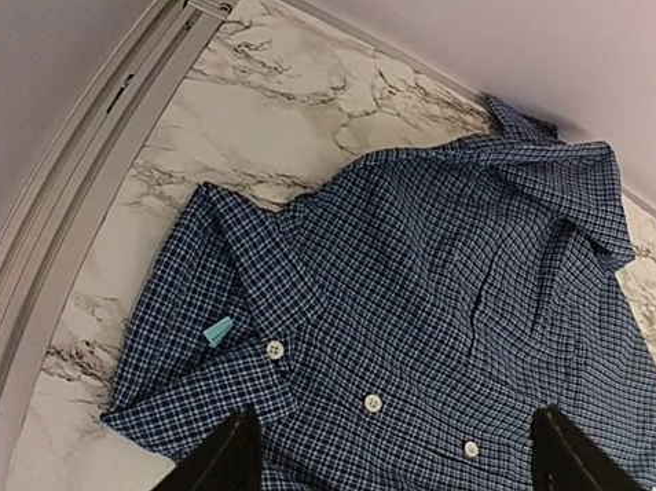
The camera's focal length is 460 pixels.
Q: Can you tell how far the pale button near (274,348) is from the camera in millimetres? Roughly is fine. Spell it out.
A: Two hundred eighty-five millimetres.
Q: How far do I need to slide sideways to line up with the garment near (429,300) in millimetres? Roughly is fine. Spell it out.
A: Right twenty-six millimetres.
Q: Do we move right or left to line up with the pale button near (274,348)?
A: Left.
